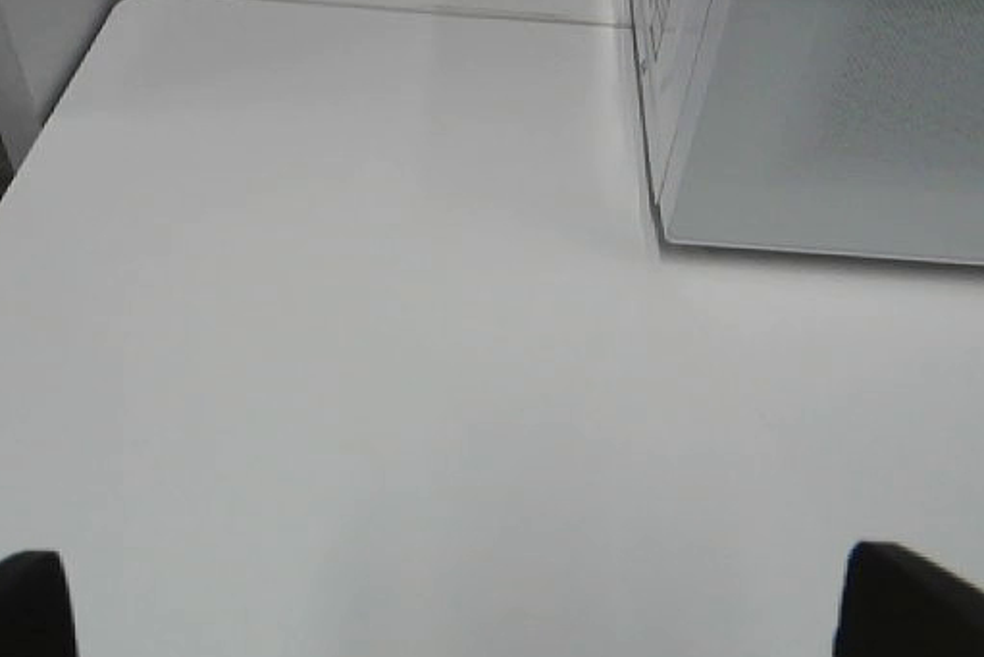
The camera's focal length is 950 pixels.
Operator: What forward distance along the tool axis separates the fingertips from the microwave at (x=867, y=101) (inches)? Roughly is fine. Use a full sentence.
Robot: For the fingertips to be even with the microwave at (x=867, y=101), the arm must advance 14 in.
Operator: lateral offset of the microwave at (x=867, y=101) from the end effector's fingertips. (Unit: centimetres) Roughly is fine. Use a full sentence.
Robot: The sideways correction needed to align the end effector with the microwave at (x=867, y=101) is 19 cm to the right.
